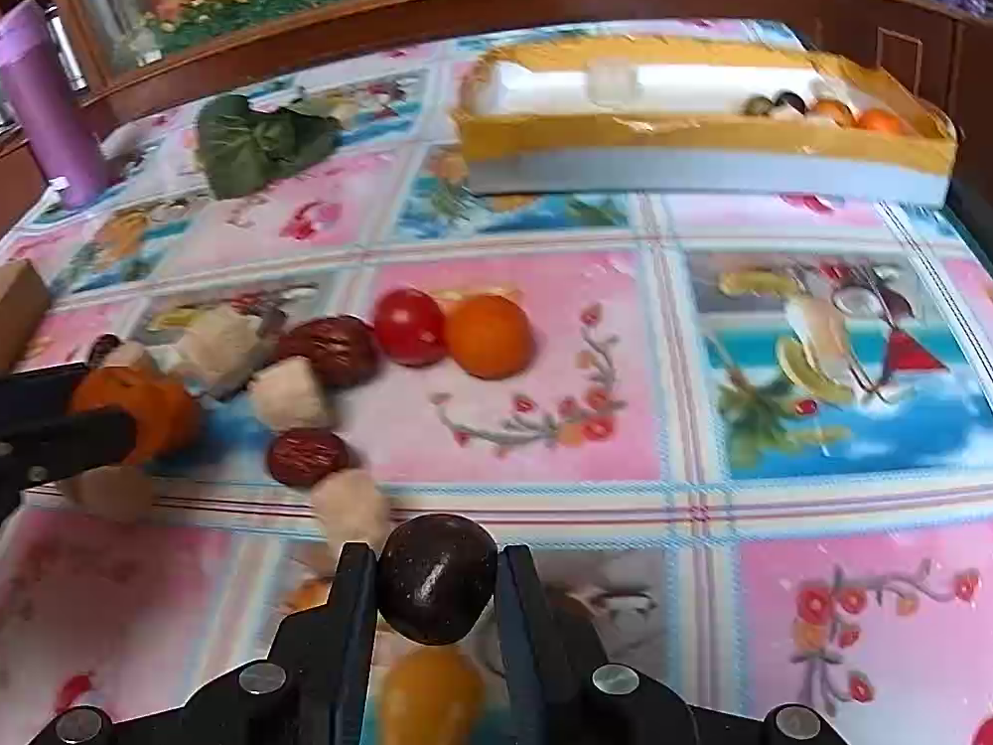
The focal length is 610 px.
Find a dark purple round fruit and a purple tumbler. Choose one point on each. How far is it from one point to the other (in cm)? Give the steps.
Dark purple round fruit: pixel (440, 561), depth ≈ 11.1 cm
Purple tumbler: pixel (16, 46), depth ≈ 39.2 cm
Offset across the image ≈ 52.2 cm
Depth offset = 39.2 − 11.1 = 28.1 cm
Distance = √(offset across the image² + depth offset²) = √(52.2² + 28.1²) = 59.3 cm
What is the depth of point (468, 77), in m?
0.36
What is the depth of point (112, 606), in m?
0.20
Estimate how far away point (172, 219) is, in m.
0.42
